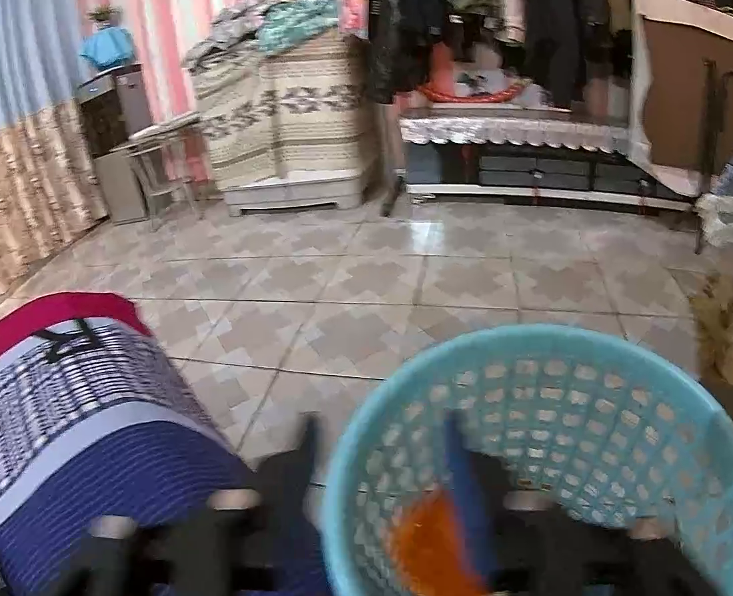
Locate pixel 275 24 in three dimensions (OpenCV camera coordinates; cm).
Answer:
(-39.2, -116.8, 144.6)

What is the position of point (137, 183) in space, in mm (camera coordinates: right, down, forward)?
(-1448, -738, 2259)

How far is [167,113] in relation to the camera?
227.7 centimetres

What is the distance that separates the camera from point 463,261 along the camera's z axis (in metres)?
1.368

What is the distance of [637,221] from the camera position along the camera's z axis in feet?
5.005

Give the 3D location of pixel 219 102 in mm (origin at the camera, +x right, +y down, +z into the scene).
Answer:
(-693, -923, 1697)

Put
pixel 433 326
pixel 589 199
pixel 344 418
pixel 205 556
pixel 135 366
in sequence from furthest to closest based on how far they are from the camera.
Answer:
pixel 589 199
pixel 433 326
pixel 344 418
pixel 135 366
pixel 205 556

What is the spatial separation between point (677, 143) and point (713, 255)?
0.490 metres

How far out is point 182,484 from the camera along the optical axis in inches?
7.73

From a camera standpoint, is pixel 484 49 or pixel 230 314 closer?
pixel 230 314

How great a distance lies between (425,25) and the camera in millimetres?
1295

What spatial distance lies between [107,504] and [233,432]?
72.3 centimetres

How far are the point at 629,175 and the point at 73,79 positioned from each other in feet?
10.935

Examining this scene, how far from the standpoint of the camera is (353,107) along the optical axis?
1.663m

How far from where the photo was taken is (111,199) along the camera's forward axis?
92.57 inches

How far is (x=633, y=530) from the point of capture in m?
0.063

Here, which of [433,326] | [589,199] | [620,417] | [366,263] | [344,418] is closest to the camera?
[620,417]

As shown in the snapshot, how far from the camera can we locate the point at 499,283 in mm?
1226

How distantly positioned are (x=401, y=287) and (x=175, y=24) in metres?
2.191

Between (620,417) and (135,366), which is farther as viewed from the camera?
(135,366)

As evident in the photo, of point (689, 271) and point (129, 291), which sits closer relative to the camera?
point (689, 271)

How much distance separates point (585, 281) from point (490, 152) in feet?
2.508

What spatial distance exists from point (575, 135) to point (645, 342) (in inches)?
39.39
